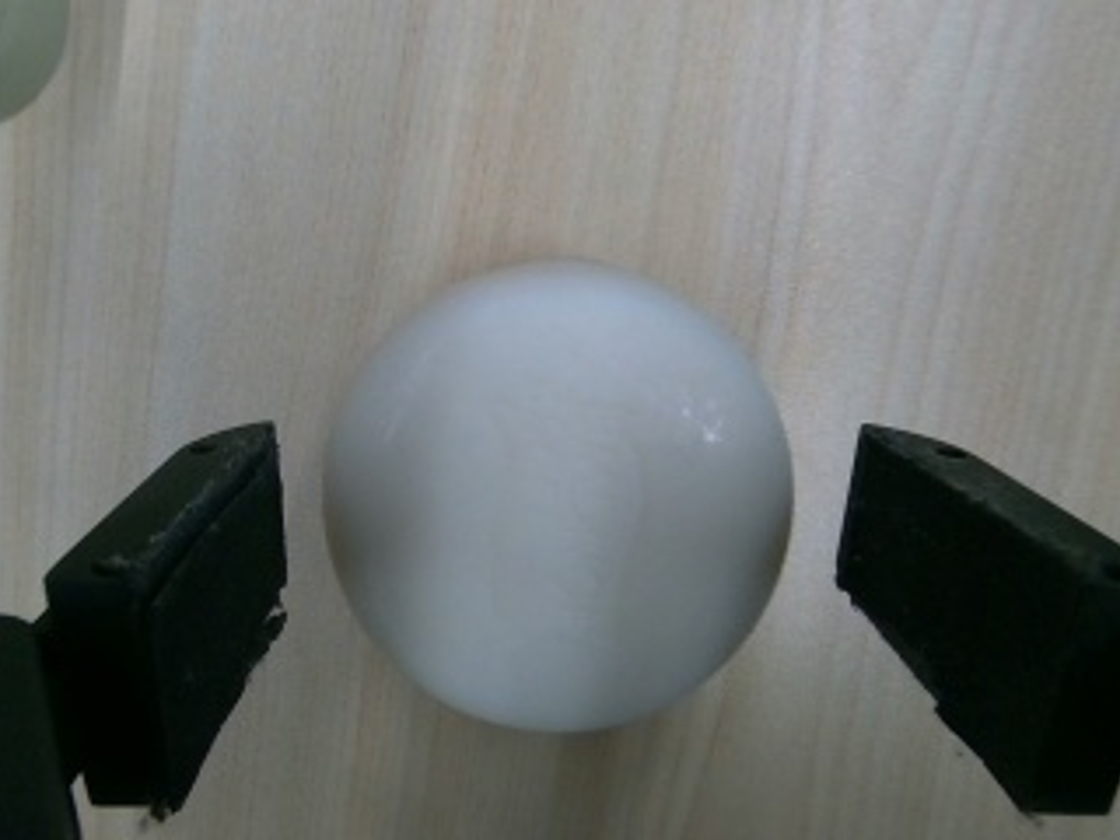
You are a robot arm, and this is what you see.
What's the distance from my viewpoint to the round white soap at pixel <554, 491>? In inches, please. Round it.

4

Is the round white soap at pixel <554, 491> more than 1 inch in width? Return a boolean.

true

